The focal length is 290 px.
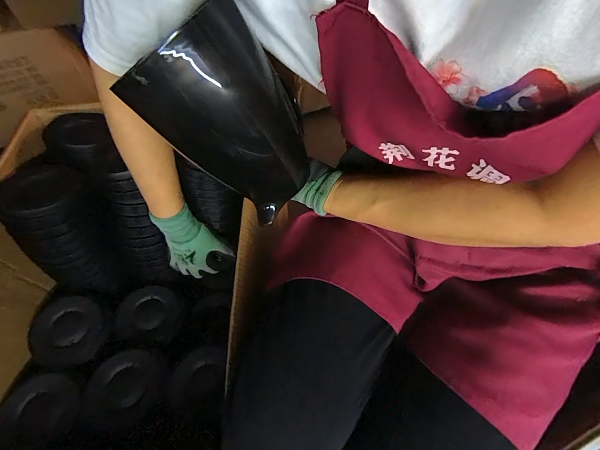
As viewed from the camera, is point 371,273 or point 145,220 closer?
point 371,273

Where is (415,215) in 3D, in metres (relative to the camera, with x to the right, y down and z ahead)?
(0.111, -0.009, 0.280)

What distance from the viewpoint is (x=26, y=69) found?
1.063m

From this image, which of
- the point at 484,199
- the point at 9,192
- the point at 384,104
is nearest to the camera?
the point at 384,104

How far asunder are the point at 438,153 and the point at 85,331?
611 millimetres

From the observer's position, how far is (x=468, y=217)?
0.246m

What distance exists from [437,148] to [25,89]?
1.514 m

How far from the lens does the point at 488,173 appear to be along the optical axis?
8.80 inches

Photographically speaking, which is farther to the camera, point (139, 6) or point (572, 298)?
point (572, 298)

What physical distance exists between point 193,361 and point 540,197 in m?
0.508

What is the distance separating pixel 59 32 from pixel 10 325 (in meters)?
1.248

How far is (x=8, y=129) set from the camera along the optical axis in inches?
50.20

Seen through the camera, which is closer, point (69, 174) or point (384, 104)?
point (384, 104)

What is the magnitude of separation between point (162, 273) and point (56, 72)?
3.807 ft

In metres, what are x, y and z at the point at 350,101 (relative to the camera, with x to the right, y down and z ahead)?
(0.042, -0.102, 0.240)

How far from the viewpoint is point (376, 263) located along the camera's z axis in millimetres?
333

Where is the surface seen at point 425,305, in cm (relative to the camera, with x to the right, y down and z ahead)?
(14.5, 9.3, 33.6)

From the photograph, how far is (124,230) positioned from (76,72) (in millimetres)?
1195

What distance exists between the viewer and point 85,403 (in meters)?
0.444

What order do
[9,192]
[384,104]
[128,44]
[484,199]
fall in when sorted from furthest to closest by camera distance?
[9,192] > [128,44] > [484,199] > [384,104]

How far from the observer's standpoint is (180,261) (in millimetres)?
508

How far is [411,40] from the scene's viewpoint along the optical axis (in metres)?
0.175

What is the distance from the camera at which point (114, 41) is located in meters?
0.274
